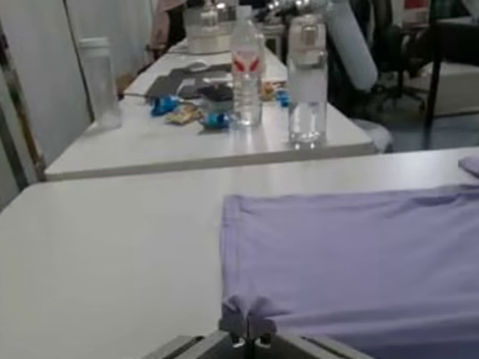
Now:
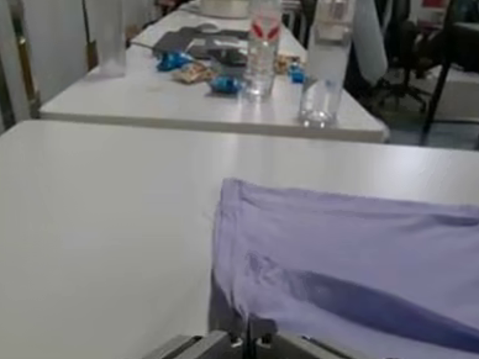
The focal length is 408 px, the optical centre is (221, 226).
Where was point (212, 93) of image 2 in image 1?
[205, 130]
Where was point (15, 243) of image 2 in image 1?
[31, 304]
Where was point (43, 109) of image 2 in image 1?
[48, 171]
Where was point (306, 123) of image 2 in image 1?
[297, 146]
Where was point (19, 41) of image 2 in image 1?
[19, 111]
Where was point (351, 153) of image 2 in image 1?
[343, 168]
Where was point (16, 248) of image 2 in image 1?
[33, 308]
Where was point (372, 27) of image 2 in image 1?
[355, 39]
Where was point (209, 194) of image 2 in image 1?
[208, 229]
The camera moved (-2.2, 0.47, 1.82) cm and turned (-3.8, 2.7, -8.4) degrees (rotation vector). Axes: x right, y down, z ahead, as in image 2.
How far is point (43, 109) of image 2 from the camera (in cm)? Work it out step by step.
Match in image 1: (48, 171)
Lens distortion: small
With the camera's turn undone = (48, 171) rotated by (3.8, -2.7, 8.4) degrees = (35, 115)
Disparity in x = 35 - 43 = -8 px, too small to triangulate
Depth ~ 68.6 cm
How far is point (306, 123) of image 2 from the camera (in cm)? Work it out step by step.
Match in image 1: (297, 146)
Lens distortion: small
With the camera's turn undone = (297, 146) rotated by (3.8, -2.7, 8.4) degrees = (291, 129)
Disparity in x = 291 - 306 = -15 px
Pixels from centre = 291 - 221 = 70 px
Depth = (focal length * move right - pixels from centre * move ahead) / disparity = (408 * (-2.2) - 70 * 1.82) / (-15) = (-897.6 - 127.4) / (-15) = -1025 / (-15) = 68.3 cm
